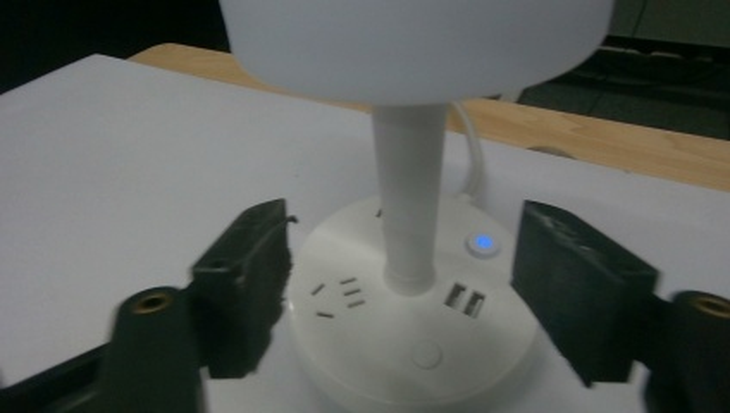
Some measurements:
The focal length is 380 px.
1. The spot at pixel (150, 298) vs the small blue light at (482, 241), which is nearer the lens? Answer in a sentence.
The spot at pixel (150, 298) is nearer the lens.
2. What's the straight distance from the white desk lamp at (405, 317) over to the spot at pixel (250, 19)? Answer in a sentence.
I'd say 0.127 m.
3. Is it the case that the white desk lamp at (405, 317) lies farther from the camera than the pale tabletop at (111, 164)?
no
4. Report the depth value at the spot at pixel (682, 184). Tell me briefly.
Roughly 0.251 m from the viewpoint.
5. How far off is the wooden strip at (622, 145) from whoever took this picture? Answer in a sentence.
The wooden strip at (622, 145) sits about 0.315 m away.
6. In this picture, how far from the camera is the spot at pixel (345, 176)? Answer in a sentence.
The depth is 0.275 m.
